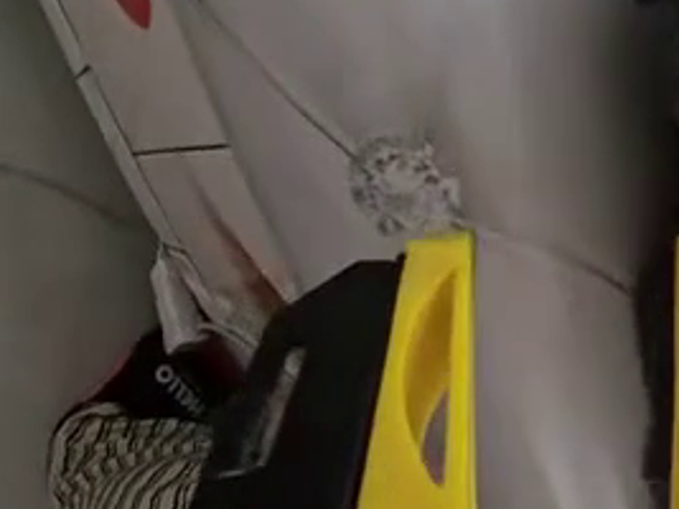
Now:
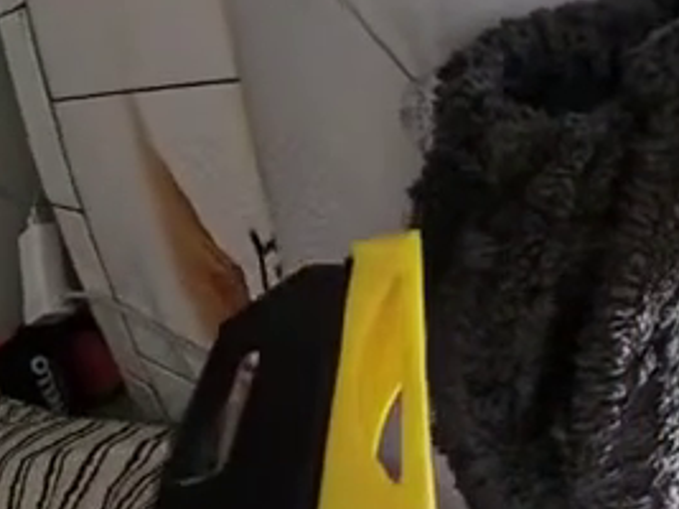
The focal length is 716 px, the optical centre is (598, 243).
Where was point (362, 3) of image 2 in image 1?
[293, 76]
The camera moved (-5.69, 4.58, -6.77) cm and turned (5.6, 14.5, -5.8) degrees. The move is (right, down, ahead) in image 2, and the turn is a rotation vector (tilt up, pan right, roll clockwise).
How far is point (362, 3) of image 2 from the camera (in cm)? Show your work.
In image 1: (293, 76)
Lens distortion: too large to triangulate
Estimated depth ≈ 26.2 cm
